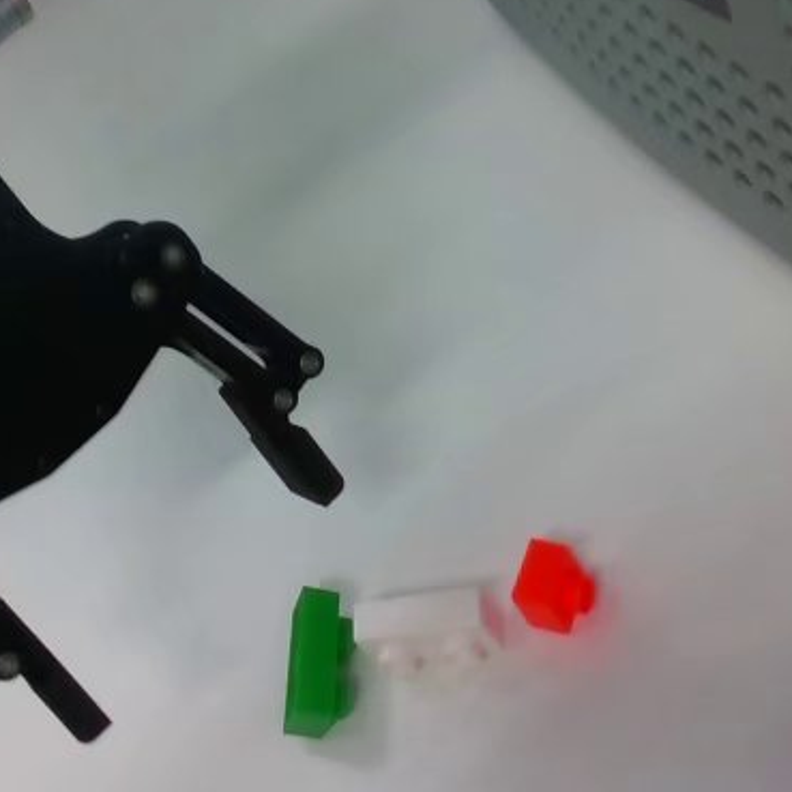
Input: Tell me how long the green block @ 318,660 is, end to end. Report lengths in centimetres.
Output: I'd say 3.4cm.
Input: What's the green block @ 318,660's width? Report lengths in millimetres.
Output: Roughly 14mm.
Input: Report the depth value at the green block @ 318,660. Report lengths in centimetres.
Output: It's roughly 30.8cm from the lens.
